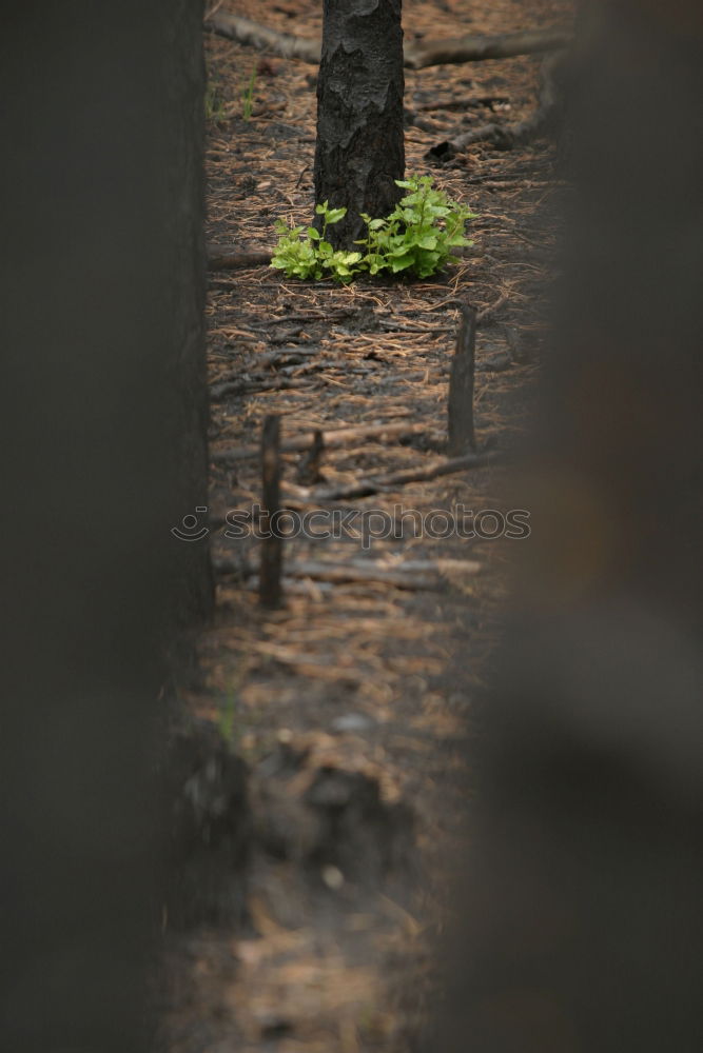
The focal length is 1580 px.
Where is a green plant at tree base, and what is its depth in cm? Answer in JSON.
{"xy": [383, 241], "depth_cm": 364.1}
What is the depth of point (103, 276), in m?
1.447
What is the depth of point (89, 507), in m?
1.467
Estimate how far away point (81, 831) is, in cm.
155.6
